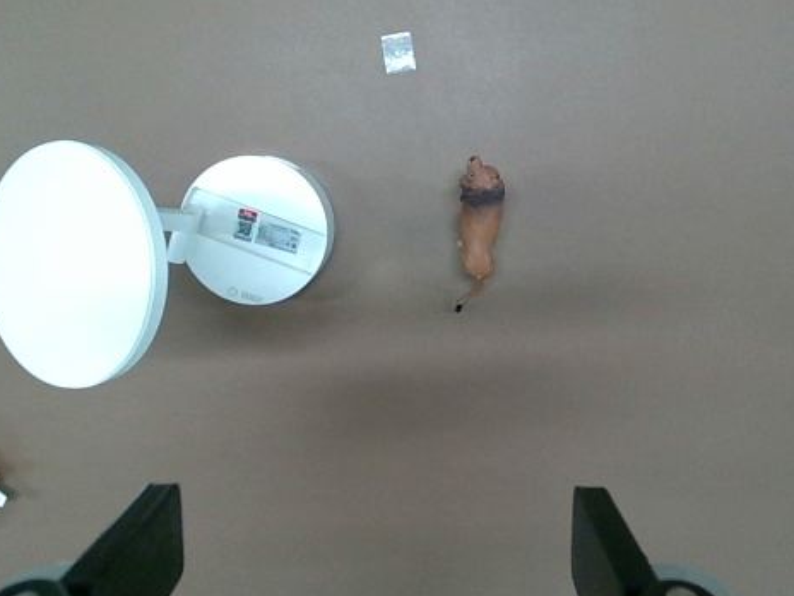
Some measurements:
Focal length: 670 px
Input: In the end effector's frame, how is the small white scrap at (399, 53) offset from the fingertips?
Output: 8 millimeters to the left, 186 millimeters up and 380 millimeters forward
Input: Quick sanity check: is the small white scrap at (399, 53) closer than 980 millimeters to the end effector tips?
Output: yes
